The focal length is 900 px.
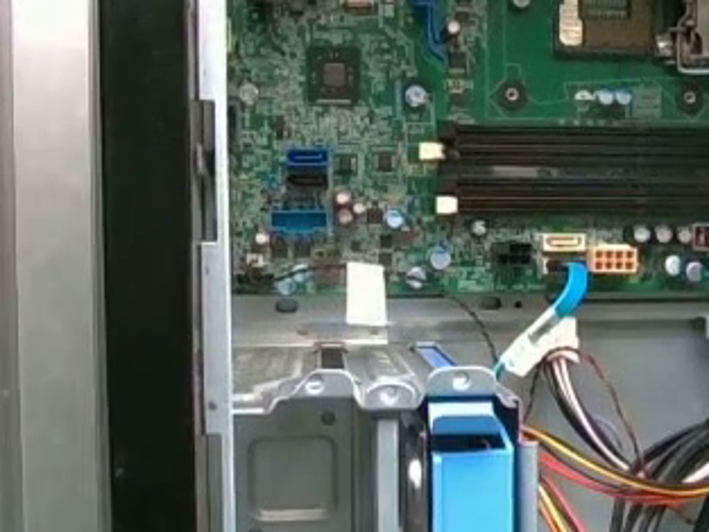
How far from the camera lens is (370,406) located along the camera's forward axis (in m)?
0.22

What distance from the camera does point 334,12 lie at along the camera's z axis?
359mm

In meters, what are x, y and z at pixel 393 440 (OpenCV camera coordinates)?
(0.010, 0.044, 0.225)

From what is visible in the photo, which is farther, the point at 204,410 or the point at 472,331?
the point at 472,331

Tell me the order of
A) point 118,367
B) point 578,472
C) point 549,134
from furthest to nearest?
point 549,134, point 578,472, point 118,367

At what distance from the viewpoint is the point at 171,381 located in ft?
0.66

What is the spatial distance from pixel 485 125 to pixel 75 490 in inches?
8.84

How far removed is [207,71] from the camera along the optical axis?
0.685ft

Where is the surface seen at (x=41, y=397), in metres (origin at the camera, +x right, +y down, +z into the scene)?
(-0.127, 0.054, 0.375)

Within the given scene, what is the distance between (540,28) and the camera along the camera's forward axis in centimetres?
36.2

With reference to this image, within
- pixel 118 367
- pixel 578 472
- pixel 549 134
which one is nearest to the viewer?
pixel 118 367

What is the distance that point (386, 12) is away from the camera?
1.181 feet

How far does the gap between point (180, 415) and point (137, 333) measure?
2.0 centimetres

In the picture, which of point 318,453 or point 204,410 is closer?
point 204,410

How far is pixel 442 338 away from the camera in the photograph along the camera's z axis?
1.207ft

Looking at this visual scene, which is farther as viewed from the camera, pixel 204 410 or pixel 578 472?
pixel 578 472

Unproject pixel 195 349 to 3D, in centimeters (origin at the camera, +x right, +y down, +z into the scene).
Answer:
(-3.5, 1.9, 20.4)

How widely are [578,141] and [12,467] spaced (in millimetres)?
267

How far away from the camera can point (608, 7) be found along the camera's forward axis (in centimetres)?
36.2

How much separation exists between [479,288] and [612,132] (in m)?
0.08

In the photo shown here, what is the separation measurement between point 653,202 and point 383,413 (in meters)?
0.19

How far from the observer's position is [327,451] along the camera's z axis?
37.8cm

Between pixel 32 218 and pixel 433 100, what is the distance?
16.9 cm
